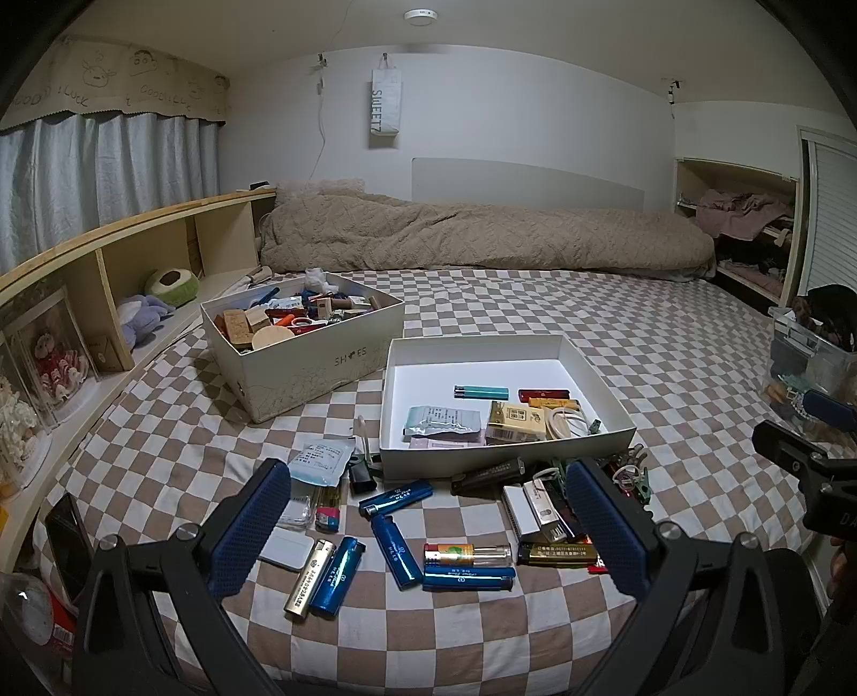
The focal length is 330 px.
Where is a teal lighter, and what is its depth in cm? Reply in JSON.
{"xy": [481, 392], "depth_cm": 48.1}
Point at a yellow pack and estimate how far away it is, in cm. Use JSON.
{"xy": [515, 423], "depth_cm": 38.8}
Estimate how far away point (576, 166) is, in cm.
117.8
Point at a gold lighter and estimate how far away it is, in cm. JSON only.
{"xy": [557, 554], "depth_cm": 25.0}
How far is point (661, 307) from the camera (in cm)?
83.9
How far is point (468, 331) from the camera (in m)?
0.693
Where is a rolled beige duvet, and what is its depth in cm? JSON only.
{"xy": [482, 236], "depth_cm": 109.0}
